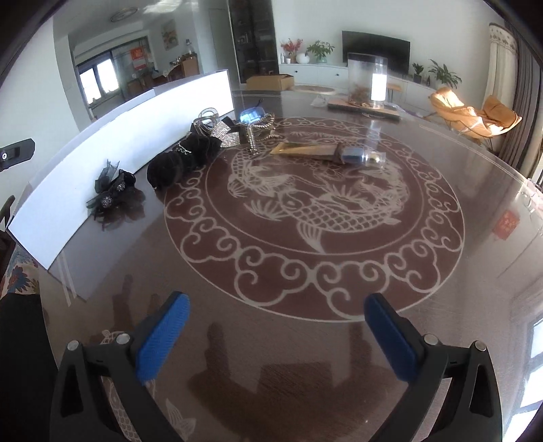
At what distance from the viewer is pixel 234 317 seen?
129 mm

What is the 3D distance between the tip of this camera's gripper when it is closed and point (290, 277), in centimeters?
1.9

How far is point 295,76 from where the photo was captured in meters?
2.352

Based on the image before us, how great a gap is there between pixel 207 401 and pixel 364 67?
0.512 m

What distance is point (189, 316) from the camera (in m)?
0.130

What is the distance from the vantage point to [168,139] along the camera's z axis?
0.307 m

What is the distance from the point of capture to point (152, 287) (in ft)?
0.481

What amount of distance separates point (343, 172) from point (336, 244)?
0.099 m

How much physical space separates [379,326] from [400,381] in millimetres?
52

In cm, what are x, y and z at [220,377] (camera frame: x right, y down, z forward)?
(-3.3, 8.8, 10.3)

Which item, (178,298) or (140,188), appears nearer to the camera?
(178,298)

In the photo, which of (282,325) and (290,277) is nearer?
(282,325)

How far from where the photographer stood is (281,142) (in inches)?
10.55

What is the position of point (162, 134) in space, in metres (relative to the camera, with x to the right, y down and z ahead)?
(-0.194, -0.170, 0.292)

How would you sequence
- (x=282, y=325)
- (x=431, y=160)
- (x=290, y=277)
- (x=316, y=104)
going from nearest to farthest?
(x=282, y=325)
(x=290, y=277)
(x=431, y=160)
(x=316, y=104)

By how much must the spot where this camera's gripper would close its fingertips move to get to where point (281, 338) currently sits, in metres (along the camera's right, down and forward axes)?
(0.003, 0.028, -0.012)

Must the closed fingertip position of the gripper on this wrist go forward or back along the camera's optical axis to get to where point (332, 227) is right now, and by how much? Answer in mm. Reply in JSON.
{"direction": "forward", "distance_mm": 40}

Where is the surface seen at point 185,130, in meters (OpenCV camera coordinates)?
(-0.166, -0.191, 0.330)

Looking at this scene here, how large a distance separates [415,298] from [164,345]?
158mm

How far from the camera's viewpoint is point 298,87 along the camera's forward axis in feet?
7.620

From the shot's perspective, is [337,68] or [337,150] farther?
[337,68]

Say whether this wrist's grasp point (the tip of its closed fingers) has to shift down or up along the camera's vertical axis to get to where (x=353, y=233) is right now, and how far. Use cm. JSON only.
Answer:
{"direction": "up", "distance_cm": 3.7}

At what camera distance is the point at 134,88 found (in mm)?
3277

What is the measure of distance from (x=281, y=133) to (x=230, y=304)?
25.9cm

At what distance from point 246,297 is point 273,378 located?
0.058 meters

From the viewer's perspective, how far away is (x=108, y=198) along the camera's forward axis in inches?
8.34

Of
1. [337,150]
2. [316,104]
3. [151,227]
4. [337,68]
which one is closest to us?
[151,227]
